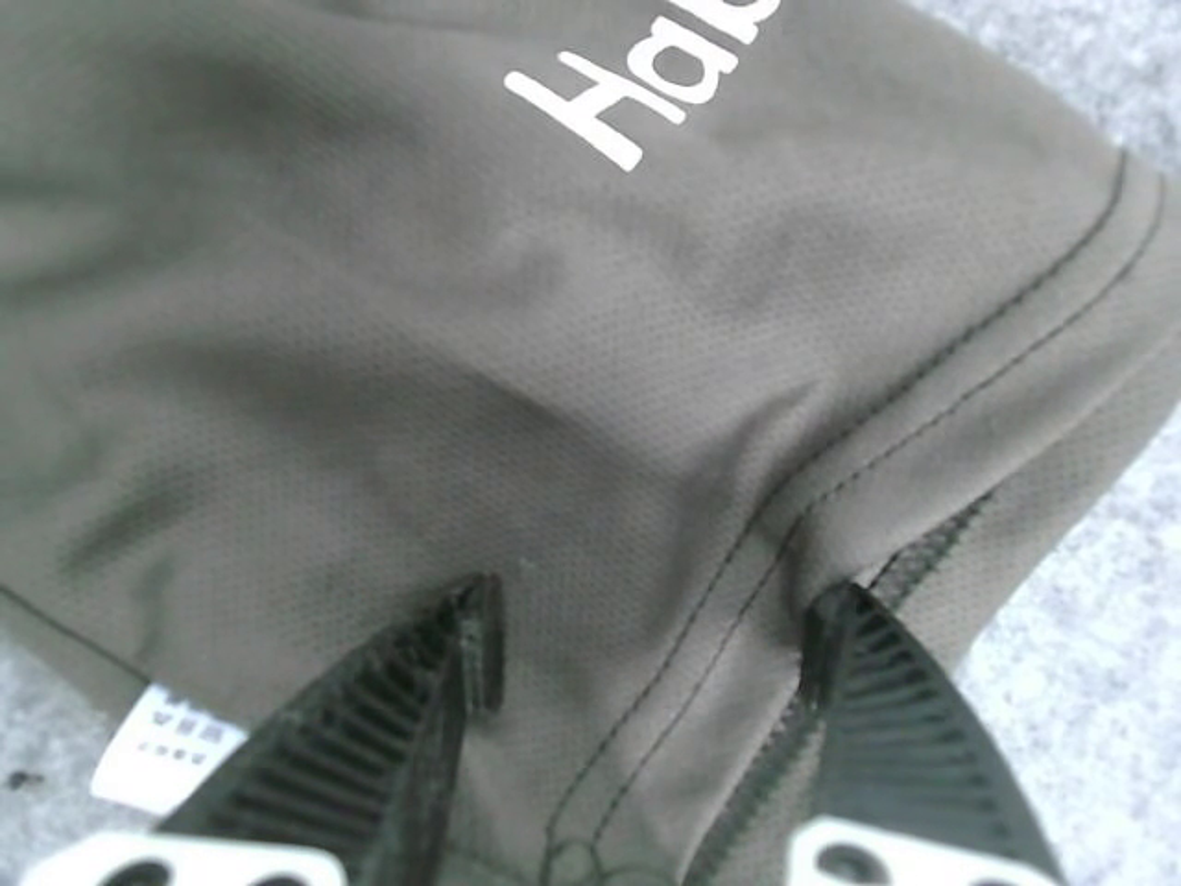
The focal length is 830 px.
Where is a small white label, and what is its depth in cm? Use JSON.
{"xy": [167, 754], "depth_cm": 12.2}
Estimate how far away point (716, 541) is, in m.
0.12
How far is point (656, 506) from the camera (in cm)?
12.3
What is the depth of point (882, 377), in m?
0.12
